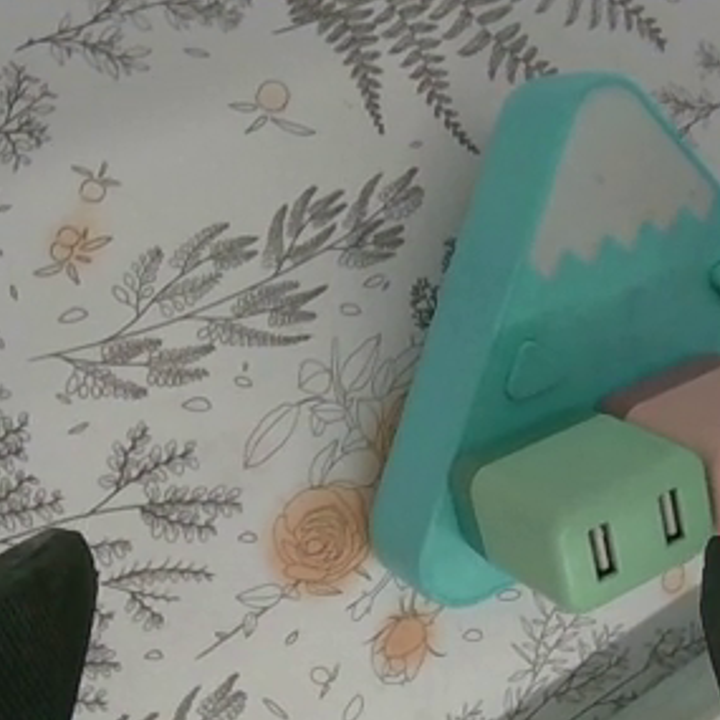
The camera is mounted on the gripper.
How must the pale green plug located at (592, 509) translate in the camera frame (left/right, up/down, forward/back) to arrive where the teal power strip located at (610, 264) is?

1 cm to the right, 6 cm up and 4 cm forward

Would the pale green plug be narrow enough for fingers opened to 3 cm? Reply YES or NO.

NO

